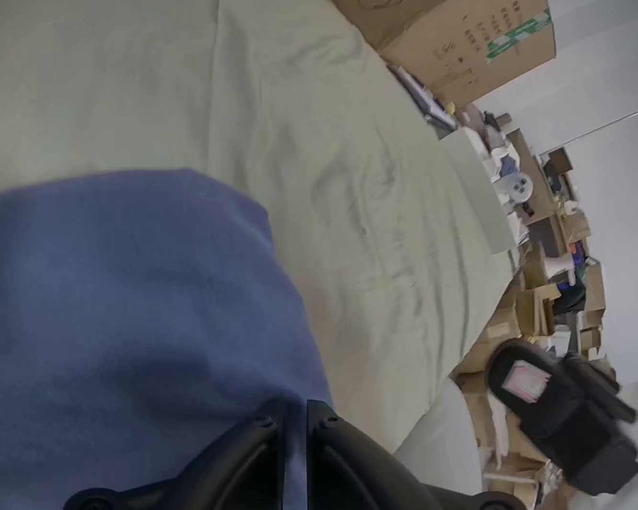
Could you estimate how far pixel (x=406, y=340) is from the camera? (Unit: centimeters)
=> 23.3 centimeters.
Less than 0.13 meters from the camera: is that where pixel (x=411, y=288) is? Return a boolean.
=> False
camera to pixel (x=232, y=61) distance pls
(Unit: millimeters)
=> 204 millimeters.
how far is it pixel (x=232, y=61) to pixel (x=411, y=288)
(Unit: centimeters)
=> 27.5 centimeters.
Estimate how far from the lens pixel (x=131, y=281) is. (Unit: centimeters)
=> 10.3 centimeters.
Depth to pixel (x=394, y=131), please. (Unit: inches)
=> 14.4 inches.
